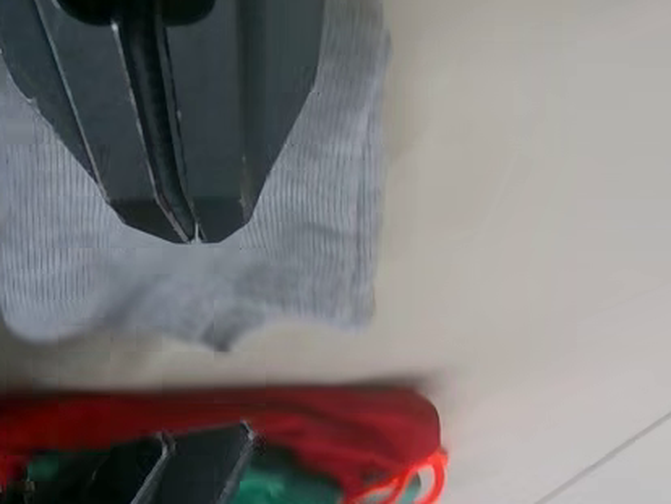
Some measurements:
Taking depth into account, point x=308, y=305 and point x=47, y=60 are 10.5 cm apart.
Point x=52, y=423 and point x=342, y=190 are 20.7 cm apart.
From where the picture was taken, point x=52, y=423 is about 27.2 cm away.
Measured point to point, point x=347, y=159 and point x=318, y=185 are 1.0 cm apart.
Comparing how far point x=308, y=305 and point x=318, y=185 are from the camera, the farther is point x=308, y=305.
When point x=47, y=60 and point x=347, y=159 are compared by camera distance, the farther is point x=347, y=159.
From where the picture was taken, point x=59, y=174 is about 12.1 cm away.
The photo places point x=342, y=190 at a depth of 13.5 cm.
